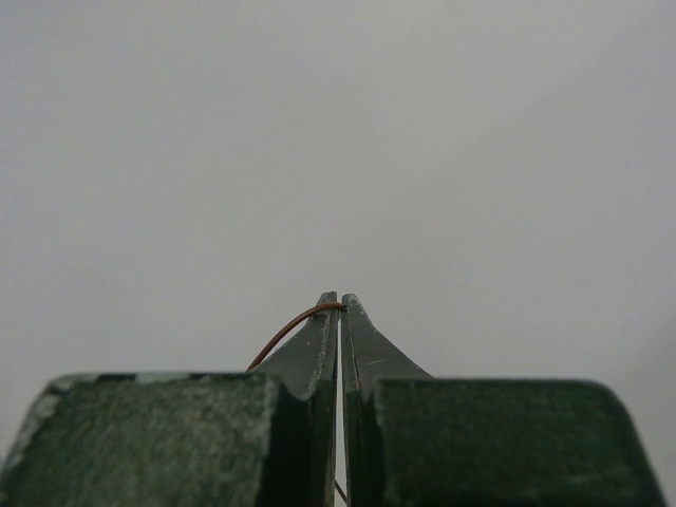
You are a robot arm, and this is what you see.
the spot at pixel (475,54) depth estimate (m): 0.302
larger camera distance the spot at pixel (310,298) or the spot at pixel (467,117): spot at pixel (310,298)
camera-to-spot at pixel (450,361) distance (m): 0.357
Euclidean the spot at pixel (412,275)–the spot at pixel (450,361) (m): 0.083
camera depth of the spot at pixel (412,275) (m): 0.350
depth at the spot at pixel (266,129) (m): 0.359
